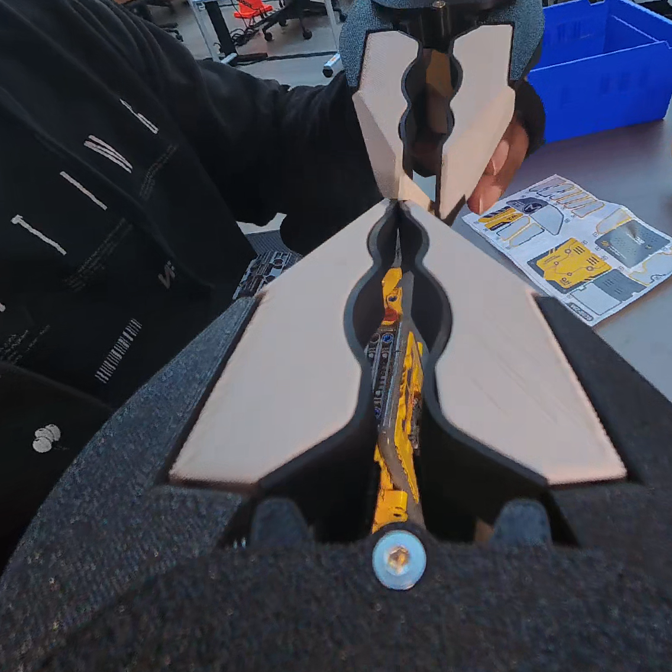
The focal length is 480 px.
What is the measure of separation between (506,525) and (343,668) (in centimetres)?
2.3

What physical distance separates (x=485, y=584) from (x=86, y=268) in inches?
13.90

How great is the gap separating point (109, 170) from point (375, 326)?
33.6 cm

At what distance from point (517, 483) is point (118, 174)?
38.7cm

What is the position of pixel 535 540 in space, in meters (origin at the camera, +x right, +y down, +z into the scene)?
(0.024, 0.024, 0.059)

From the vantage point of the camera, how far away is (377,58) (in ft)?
0.62

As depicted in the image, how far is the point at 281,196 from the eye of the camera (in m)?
0.49

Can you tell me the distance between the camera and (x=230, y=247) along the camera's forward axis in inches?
17.83

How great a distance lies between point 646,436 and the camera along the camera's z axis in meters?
0.07

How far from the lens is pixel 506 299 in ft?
0.30

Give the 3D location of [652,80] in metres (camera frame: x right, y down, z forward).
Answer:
(0.363, -0.291, 0.456)

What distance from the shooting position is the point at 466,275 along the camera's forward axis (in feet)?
0.32

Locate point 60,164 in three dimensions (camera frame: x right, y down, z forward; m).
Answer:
(-0.184, -0.121, 0.339)

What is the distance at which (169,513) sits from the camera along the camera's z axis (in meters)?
0.07

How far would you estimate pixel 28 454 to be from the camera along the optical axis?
12.15 inches

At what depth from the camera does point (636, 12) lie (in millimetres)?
500
